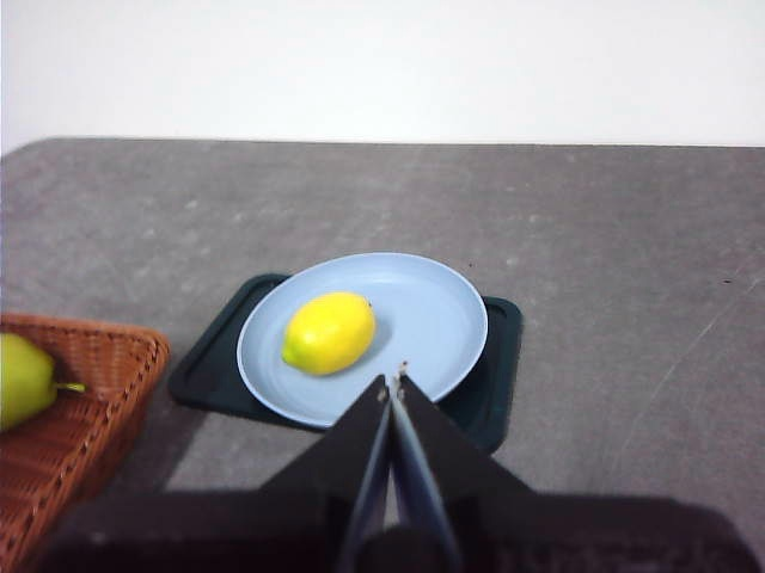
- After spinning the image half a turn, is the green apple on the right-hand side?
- Yes.
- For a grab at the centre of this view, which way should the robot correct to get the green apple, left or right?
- Left.
